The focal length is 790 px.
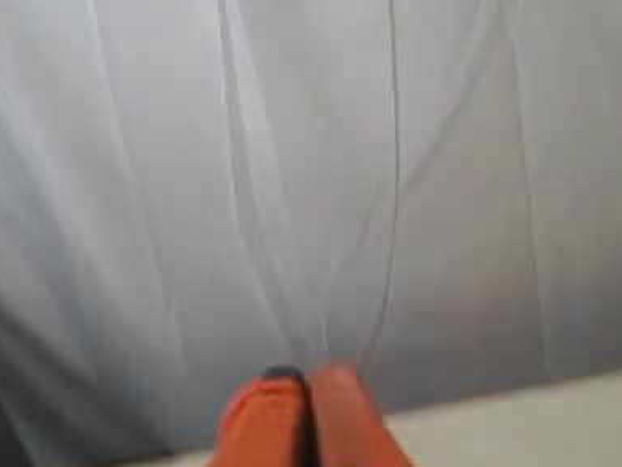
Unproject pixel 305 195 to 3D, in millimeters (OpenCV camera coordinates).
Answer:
(-6, -40, 826)

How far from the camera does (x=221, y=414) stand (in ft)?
3.007

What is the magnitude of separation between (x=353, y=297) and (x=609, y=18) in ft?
1.261

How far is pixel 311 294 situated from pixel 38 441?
1.407ft

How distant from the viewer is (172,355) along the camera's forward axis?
884 mm

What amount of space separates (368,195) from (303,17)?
19.5 centimetres

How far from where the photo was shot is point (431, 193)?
0.837m

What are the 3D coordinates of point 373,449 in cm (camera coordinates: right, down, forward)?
(0.7, 2.4, 9.1)

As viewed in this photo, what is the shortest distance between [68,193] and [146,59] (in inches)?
6.34

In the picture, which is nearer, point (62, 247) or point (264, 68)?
point (264, 68)

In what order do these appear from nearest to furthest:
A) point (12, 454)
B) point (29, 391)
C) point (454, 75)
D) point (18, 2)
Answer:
point (18, 2) → point (454, 75) → point (29, 391) → point (12, 454)

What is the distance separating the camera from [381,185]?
82.9 cm

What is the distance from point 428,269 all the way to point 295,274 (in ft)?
0.475

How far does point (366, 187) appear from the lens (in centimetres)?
82.8

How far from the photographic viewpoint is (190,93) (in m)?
0.779

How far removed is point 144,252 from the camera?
84.0 cm

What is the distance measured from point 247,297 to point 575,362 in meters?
0.387

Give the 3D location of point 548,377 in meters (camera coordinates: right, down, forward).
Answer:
(0.273, 0.165, 0.932)

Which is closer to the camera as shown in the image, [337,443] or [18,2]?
[337,443]

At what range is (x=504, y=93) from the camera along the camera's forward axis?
80.6 cm

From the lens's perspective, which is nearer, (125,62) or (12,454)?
(125,62)

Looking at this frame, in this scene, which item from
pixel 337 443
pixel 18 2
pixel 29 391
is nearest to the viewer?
pixel 337 443

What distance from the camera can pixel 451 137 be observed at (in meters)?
0.818
